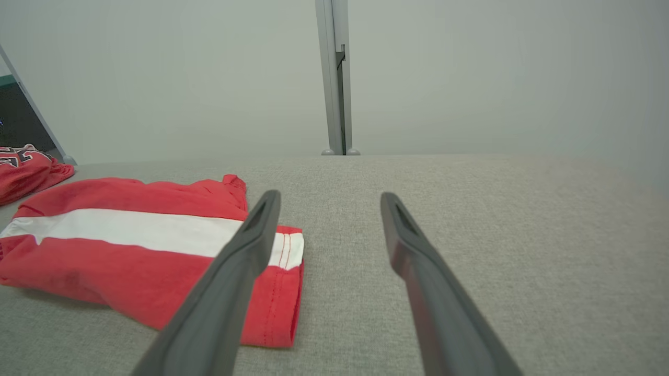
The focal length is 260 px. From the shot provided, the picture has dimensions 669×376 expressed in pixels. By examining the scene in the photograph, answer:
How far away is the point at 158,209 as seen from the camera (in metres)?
0.22

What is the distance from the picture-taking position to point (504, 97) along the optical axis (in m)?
0.57

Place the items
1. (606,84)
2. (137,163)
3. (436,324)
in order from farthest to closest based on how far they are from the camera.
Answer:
(606,84) > (137,163) > (436,324)

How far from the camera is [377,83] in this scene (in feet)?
1.98

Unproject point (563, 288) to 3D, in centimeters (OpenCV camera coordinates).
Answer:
(16.7, 7.6, 17.8)

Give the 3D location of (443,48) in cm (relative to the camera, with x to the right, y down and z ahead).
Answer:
(23.6, -29.5, 54.3)

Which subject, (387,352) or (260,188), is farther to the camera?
(260,188)

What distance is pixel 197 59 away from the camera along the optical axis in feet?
2.08

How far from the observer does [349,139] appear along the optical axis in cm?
68.9

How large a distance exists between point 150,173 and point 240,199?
238 millimetres

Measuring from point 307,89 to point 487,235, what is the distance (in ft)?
1.76

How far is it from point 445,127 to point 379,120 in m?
0.16

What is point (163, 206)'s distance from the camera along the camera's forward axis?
21.9 cm

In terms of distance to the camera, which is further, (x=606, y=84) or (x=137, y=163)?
(x=606, y=84)

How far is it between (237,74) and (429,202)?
1.913 ft

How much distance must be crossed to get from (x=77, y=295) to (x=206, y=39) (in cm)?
62.3

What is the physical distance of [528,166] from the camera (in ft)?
1.11

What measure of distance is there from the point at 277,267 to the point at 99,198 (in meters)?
0.18

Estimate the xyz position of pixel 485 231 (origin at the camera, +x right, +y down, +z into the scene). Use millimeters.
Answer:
(139, 42, 231)

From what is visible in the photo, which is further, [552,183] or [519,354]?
[552,183]

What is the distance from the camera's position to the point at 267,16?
1.846 ft

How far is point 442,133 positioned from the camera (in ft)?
2.09

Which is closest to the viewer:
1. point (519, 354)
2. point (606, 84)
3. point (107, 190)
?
point (519, 354)
